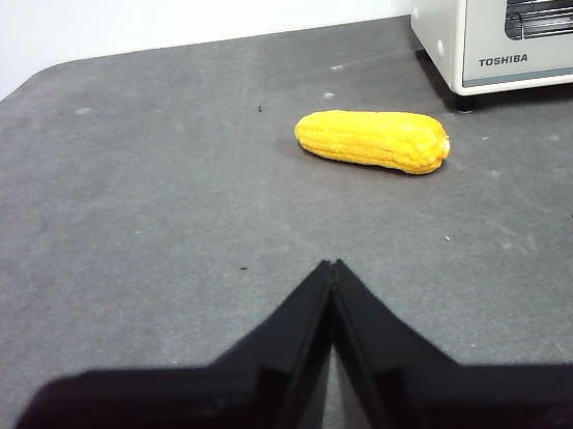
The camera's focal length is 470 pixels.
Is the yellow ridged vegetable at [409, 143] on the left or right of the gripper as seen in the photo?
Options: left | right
right
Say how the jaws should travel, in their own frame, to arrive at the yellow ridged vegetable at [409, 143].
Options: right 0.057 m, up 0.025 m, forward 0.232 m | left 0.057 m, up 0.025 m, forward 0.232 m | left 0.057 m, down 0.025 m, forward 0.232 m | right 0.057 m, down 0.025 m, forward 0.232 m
right 0.057 m, down 0.025 m, forward 0.232 m
